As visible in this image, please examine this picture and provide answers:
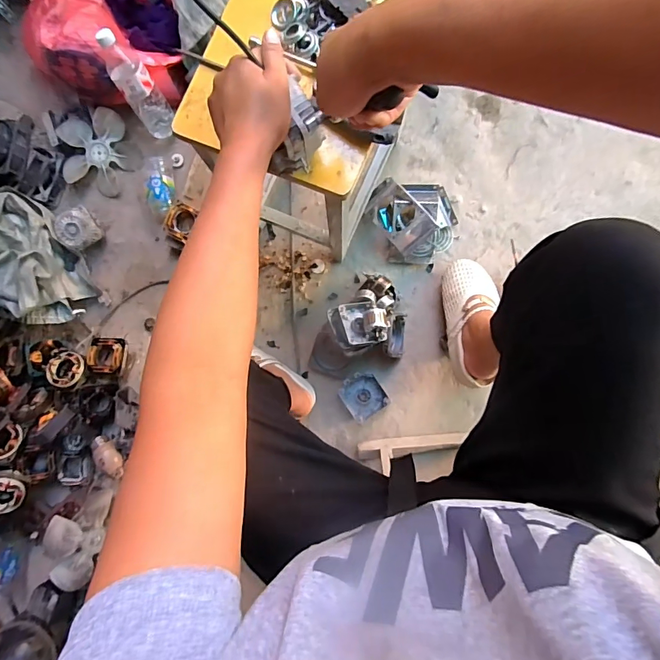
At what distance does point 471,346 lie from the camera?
0.76 m

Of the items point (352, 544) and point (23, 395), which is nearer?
point (352, 544)

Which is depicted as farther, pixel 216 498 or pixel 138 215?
pixel 138 215

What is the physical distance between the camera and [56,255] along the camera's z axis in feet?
2.81

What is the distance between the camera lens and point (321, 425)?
35.58 inches

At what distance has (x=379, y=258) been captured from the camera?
0.90 m

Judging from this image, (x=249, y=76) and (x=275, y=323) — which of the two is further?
(x=275, y=323)

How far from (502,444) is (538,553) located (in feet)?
0.89

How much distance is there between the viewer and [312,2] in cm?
45.8

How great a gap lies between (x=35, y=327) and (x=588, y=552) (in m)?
1.07

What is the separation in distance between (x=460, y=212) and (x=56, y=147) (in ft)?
3.03

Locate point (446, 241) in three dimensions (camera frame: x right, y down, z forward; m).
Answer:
(0.238, -0.189, 0.889)

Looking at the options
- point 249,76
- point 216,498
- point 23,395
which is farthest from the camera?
point 23,395

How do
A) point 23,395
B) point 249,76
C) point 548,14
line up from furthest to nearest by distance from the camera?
point 23,395, point 249,76, point 548,14

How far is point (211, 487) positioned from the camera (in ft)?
0.81

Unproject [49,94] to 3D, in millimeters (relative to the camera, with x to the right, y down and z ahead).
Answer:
(-691, -578, 915)

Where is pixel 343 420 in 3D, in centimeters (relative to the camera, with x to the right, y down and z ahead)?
(2.2, 18.7, 89.2)

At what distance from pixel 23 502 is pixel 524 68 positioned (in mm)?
1069

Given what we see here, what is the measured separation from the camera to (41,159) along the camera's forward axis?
0.85m

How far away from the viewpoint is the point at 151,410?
0.900ft

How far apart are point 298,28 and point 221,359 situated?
407 millimetres

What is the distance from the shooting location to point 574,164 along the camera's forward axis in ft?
2.96

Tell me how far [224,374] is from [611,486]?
37.1 cm
